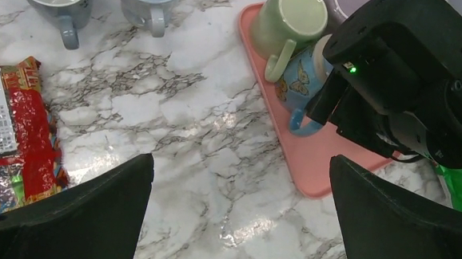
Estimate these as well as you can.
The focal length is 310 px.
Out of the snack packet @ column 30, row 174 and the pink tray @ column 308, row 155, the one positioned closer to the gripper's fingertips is the snack packet.
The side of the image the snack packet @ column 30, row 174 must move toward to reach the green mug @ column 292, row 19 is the right.
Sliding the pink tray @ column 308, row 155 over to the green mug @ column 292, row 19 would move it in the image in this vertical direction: up.
